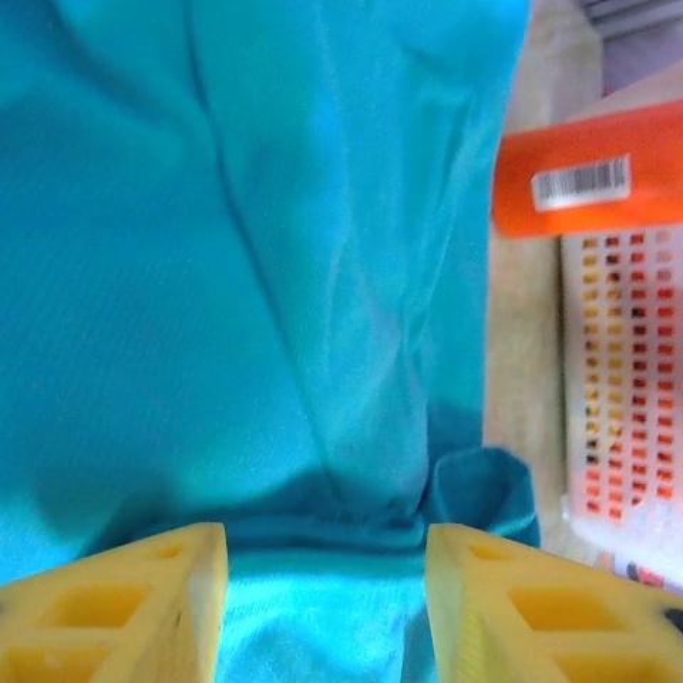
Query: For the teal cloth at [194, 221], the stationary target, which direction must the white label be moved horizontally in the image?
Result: Left
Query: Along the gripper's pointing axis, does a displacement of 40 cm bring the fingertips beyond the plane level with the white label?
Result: Yep
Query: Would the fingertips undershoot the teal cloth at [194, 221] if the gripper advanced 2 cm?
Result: Yep
